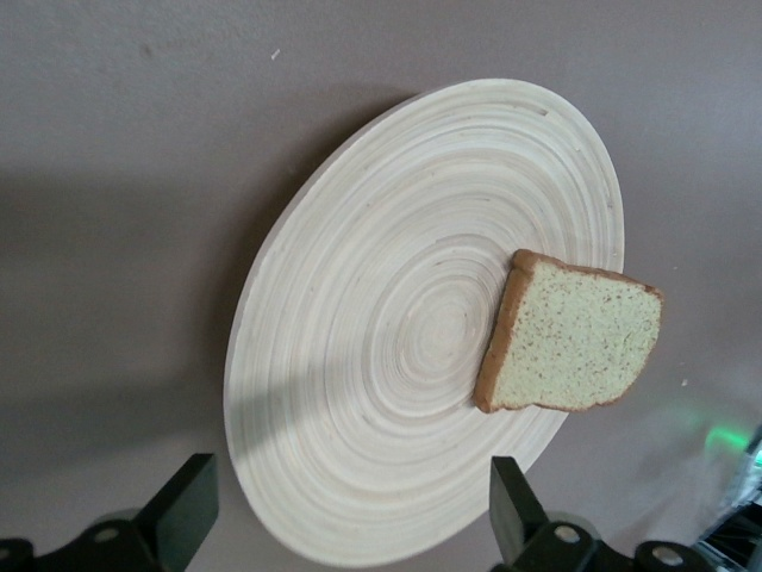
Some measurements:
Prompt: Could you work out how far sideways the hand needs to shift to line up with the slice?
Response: Right 14.5 centimetres

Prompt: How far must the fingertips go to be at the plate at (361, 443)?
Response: 11.8 centimetres

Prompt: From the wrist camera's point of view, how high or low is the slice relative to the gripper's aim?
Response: Up 1.8 centimetres

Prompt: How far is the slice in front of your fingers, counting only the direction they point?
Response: 16.4 centimetres

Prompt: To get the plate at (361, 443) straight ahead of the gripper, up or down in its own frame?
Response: Down

